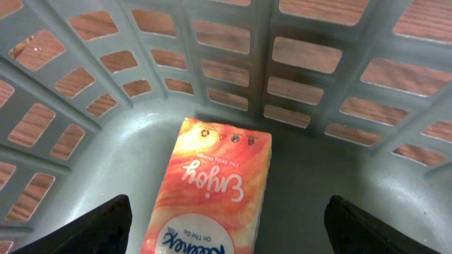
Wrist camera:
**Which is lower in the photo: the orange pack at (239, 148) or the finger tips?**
the finger tips

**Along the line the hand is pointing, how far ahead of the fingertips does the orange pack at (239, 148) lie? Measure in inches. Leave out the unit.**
1.5

